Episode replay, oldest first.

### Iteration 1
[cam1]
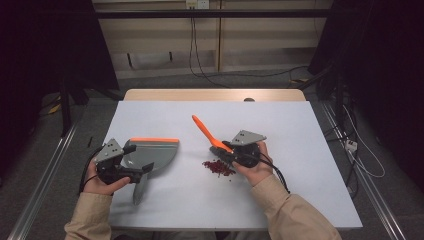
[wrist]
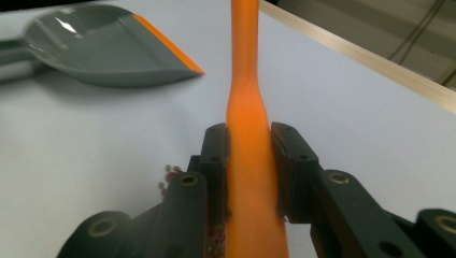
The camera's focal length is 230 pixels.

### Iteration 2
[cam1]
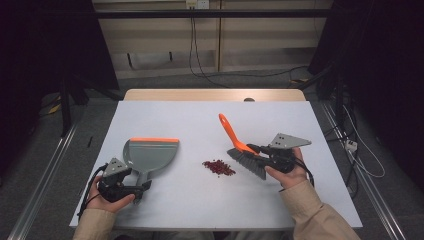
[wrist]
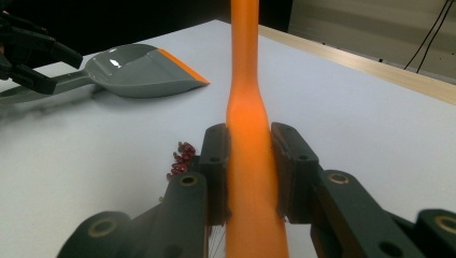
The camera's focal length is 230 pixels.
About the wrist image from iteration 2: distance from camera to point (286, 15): 128 cm
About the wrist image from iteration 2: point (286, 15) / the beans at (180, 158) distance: 128 cm
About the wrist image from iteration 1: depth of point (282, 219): 8 cm
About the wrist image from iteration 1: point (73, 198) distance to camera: 16 cm
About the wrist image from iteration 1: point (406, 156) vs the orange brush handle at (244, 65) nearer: The orange brush handle at (244, 65)
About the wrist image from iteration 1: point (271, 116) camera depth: 24 cm
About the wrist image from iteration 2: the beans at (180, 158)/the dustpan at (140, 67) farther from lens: The dustpan
